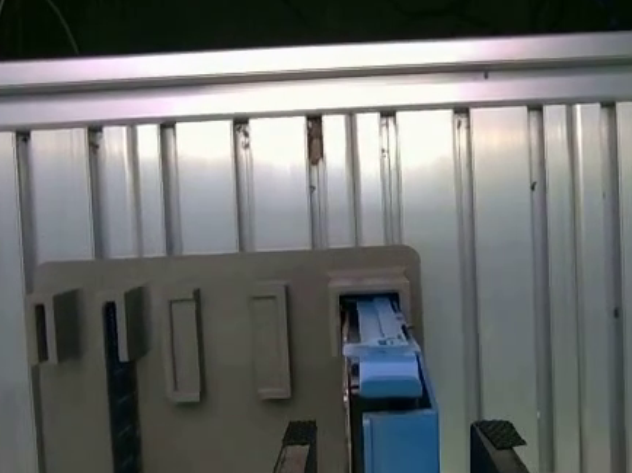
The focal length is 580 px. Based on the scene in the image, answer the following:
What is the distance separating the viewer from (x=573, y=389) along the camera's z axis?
12.30 inches

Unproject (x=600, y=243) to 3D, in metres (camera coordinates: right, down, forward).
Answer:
(0.157, 0.004, 0.307)

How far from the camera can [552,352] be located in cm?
31.2

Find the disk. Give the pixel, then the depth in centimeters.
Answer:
(396, 448), 15.8 centimeters

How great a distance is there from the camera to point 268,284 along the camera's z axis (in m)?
0.303

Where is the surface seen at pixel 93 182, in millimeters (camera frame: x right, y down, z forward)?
(-123, -30, 329)

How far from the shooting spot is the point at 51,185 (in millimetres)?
327

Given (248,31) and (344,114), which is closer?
(344,114)

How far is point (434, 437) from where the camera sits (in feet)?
0.516

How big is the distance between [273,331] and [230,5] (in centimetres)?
99.4

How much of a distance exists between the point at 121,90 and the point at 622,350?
1.025ft

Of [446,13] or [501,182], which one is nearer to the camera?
[501,182]

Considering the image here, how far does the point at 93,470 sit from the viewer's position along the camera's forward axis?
0.326m

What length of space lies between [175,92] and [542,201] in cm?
21.0

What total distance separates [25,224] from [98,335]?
75mm

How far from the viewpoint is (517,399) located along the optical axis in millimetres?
315

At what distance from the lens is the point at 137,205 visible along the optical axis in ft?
1.064
